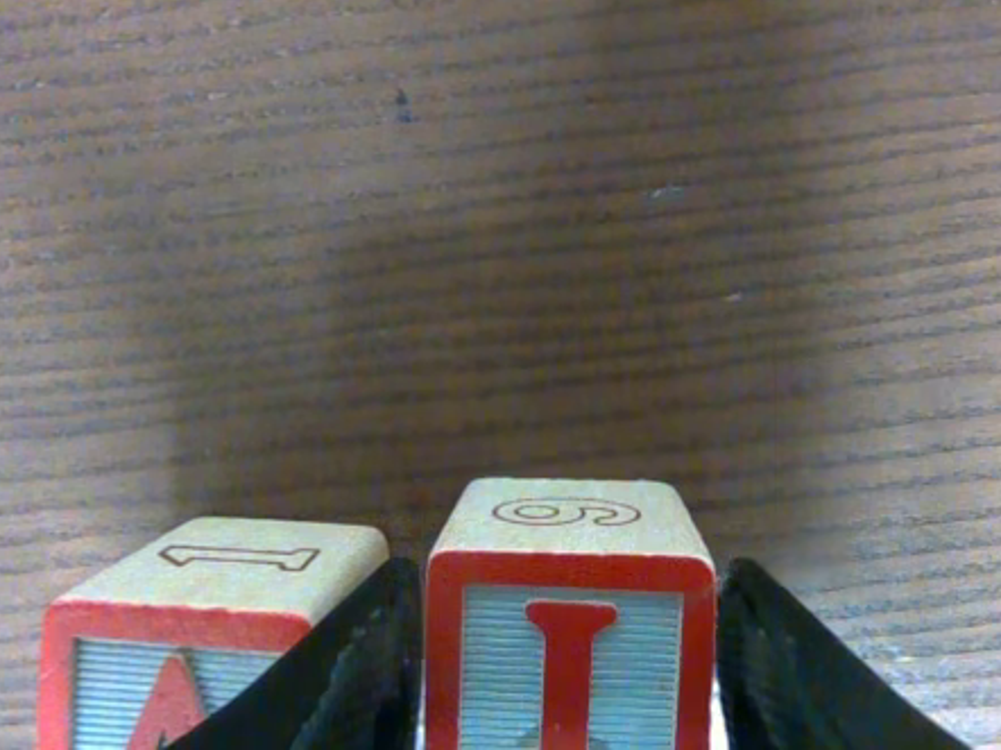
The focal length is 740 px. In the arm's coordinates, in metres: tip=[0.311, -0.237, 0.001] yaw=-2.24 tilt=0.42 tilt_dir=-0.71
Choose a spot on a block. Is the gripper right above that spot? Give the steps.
Block: at (569, 569)
Where the gripper would land: (555, 604)
Error right in the image ~ 0.001 m
Error up in the image ~ 0.011 m
Image right, in the arm's axes = (cos(yaw), sin(yaw)) = (cos(-2.24), sin(-2.24)) = (-0.620, -0.784)
Image up, in the arm's axes = (-sin(yaw), cos(yaw)) = (0.784, -0.620)
Move = error right * image right + error up * image up = 0.001 * (-0.620, -0.784) + 0.011 * (0.784, -0.620) = (0.008, -0.008) m
New position = tip + move = (0.311, -0.237) + (0.008, -0.008) = (0.319, -0.245) m
Distance to move = sqrt(0.008**2 + (-0.008)**2) = 0.011 m
Lined up (within 0.02 m)? 0.011 < 0.02, so yes
